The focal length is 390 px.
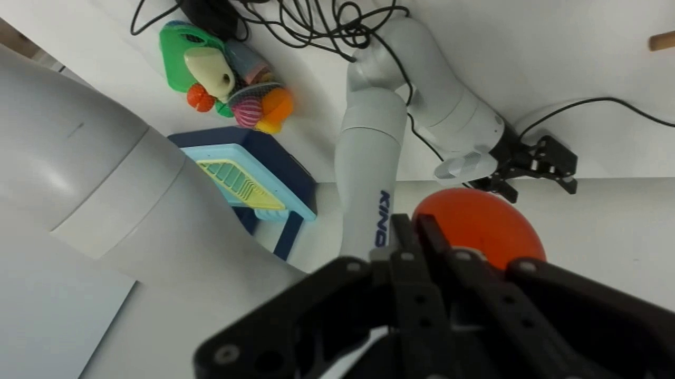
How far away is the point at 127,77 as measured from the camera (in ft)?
2.760

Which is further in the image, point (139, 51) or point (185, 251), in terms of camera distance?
point (139, 51)

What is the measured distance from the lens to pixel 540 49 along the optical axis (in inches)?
17.10

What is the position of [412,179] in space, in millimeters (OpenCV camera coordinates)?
(149, -22, 778)

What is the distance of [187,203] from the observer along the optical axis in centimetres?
26.0

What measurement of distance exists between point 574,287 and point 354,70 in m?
0.406

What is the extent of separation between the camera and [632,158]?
520mm

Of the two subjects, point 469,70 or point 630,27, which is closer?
point 630,27

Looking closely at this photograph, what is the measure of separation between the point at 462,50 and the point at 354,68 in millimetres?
134

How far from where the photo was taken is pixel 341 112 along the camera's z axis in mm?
672

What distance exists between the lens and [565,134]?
1.722 ft

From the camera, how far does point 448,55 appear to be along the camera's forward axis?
485mm

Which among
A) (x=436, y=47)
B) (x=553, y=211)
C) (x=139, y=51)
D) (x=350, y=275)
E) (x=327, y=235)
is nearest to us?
(x=350, y=275)

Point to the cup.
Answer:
(488, 226)

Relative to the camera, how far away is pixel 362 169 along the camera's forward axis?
0.392 metres

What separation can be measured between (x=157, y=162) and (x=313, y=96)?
44.3 cm

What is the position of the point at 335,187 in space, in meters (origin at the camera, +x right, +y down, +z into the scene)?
(-0.007, -0.008, 0.896)

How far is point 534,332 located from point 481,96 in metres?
0.487
